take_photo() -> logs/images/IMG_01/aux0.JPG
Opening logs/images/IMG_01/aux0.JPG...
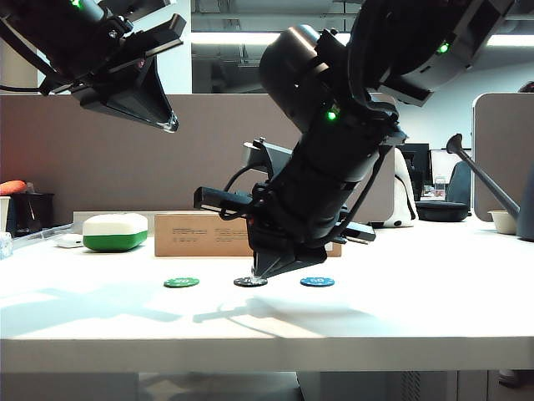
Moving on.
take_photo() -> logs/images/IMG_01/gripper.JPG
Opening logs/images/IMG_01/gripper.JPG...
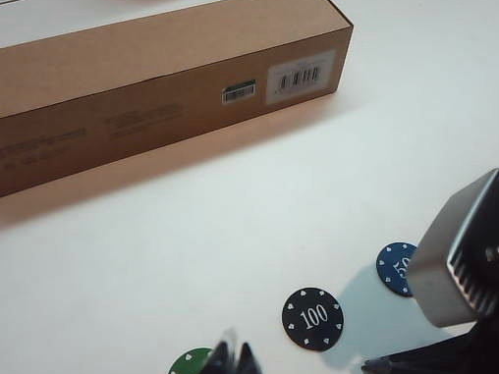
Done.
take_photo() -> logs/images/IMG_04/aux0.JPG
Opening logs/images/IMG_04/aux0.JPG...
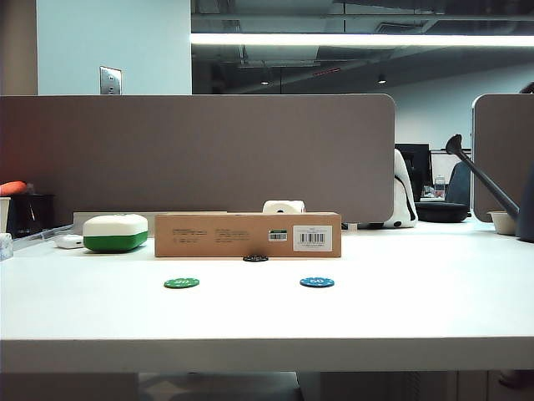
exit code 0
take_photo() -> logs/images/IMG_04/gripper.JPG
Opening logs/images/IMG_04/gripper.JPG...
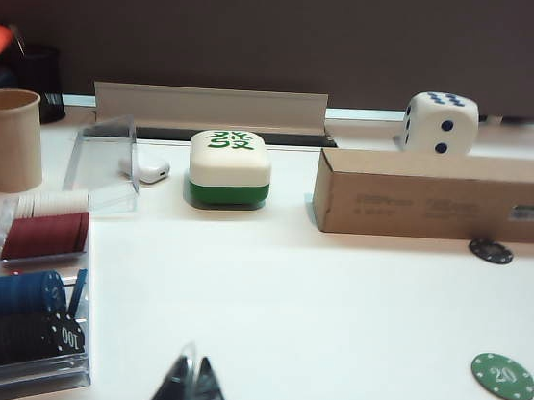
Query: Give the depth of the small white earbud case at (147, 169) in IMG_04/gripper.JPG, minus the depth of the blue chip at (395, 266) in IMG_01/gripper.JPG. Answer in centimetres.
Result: 20.0 cm.
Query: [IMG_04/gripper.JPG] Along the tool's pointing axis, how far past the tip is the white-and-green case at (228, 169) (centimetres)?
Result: 33.8 cm.
